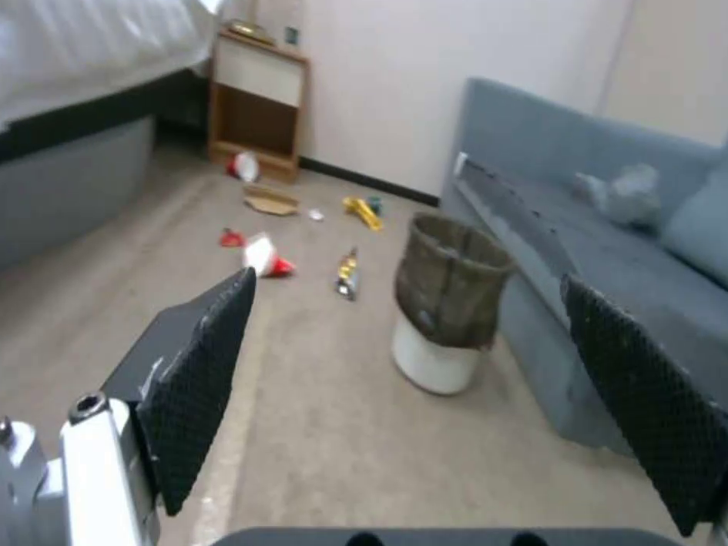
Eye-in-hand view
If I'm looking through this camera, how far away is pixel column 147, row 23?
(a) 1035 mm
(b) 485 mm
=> a
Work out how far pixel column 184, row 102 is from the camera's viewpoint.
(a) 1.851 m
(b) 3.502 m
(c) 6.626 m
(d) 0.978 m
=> a
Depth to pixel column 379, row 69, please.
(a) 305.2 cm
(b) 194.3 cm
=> b
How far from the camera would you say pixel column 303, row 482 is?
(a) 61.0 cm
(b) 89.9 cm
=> a
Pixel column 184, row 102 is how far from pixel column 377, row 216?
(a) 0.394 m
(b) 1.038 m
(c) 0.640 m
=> b
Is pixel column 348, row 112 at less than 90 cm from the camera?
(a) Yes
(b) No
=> b
